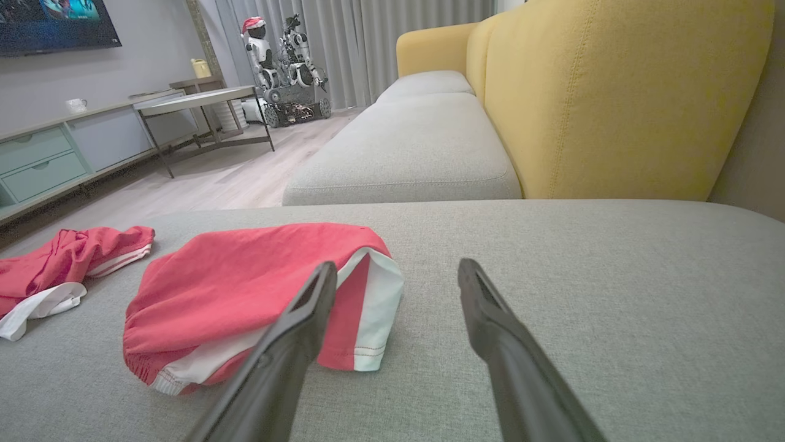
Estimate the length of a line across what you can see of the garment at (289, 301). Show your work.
True size ≈ 21.3 cm
Opposite edges: (126, 321), (402, 288)
Apparent size = √((402 - 126)² + (321 - 288)²) = 278 px
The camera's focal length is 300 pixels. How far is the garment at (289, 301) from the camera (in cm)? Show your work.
Distance from the camera = focal length · true size / apparent size = 300 · 21.3 / 278 = 23.0 cm
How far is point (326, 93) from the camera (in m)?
3.282
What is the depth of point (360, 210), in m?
0.477
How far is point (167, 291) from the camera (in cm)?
24.0
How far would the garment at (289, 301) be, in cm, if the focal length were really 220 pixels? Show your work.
Distance from the camera = focal length · true size / apparent size = 220 · 21.3 / 278 = 16.9 cm
